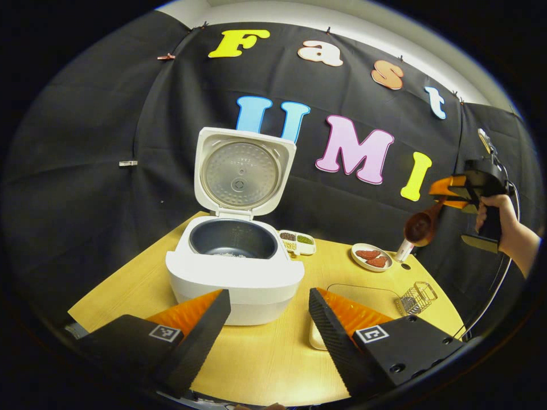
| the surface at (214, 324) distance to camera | 0.10 metres |
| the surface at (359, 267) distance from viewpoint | 0.60 metres |
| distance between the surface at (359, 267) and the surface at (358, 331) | 0.64 metres |
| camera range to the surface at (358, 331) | 0.07 metres |
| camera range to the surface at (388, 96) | 0.61 metres |
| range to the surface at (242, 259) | 0.26 metres |
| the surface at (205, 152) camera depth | 0.40 metres |
